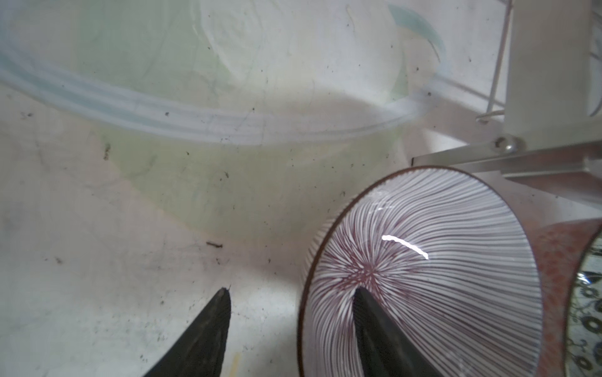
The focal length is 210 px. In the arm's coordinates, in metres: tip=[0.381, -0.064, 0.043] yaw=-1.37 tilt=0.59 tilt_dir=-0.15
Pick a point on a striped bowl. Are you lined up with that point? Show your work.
Striped bowl: pixel (440, 261)
Going straight down, the gripper lands at: (291, 304)
Gap right in the picture ≈ 0.086 m
Gap up in the picture ≈ 0.011 m
Picture right, in the arm's axes = (cos(yaw), sin(yaw)) = (cos(-1.37), sin(-1.37)) = (0.199, -0.980)
Picture up, in the arm's axes = (-sin(yaw), cos(yaw)) = (0.980, 0.199)
Move = gap right · picture right + gap up · picture up = 0.086 · (0.199, -0.980) + 0.011 · (0.980, 0.199) = (0.028, -0.082) m
Target = tip + move = (0.381, -0.064) + (0.028, -0.082) = (0.409, -0.146) m
Distance to move = √(0.028² + (-0.082)²) = 0.087 m
Lined up (within 0.02 m)? 0.087 ≥ 0.02, so no
